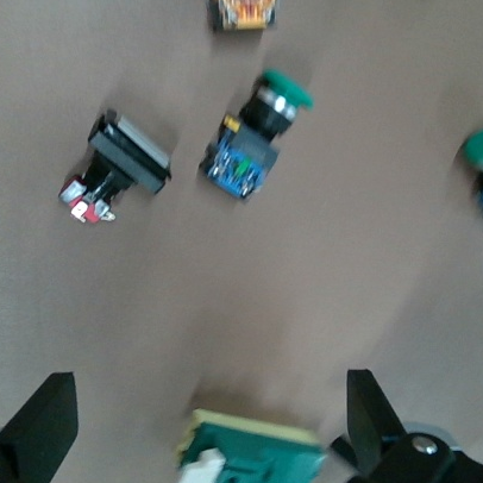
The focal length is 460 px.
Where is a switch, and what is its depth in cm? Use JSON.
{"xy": [257, 465], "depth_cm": 34.5}
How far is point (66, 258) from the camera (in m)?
0.30
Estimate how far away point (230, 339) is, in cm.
35.7
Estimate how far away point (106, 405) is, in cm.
34.1
